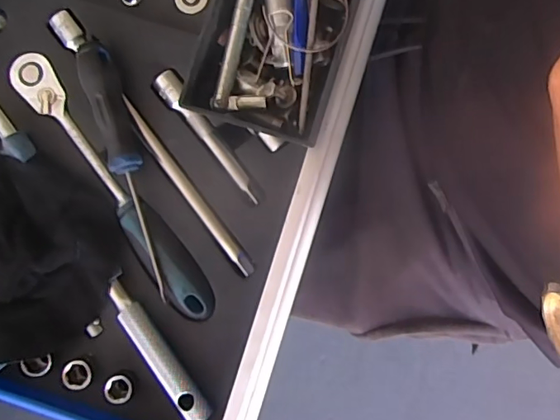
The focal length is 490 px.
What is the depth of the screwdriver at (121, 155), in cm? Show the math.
Edges: (83, 39), (167, 298)
Physical span across the line of sight ≈ 19.6 cm
Span in pixels = √((167 - 83)² + (298 - 39)²) = 272 px
Depth = focal length · physical span / span in pixels = 490 · 19.6 / 272 = 35.3 cm
